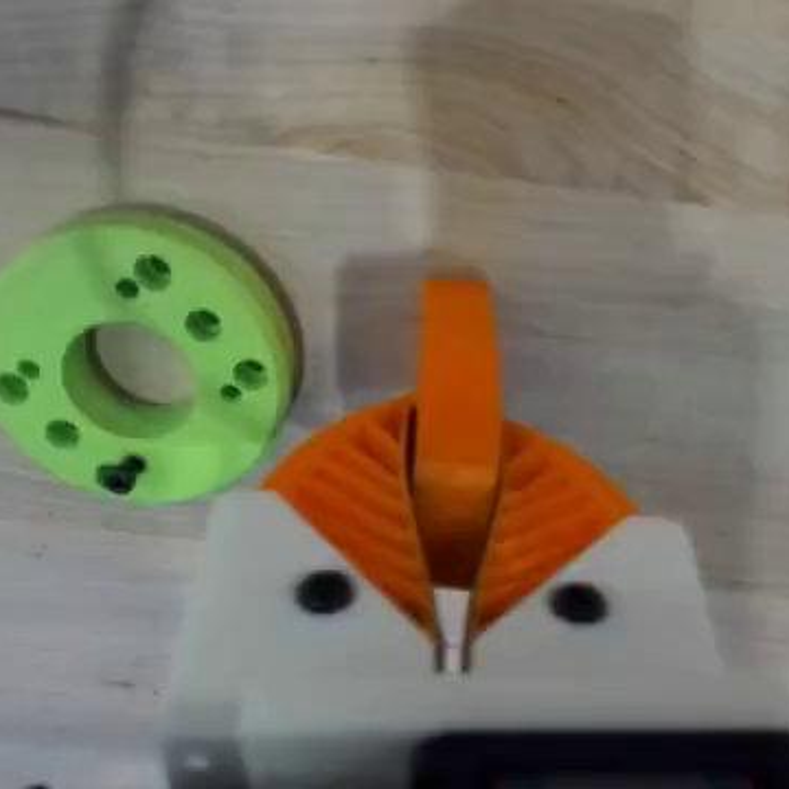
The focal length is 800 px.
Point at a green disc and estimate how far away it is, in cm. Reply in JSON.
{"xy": [126, 266], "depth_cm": 21.3}
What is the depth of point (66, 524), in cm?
27.7
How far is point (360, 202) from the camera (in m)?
0.226
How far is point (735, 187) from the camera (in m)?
0.225
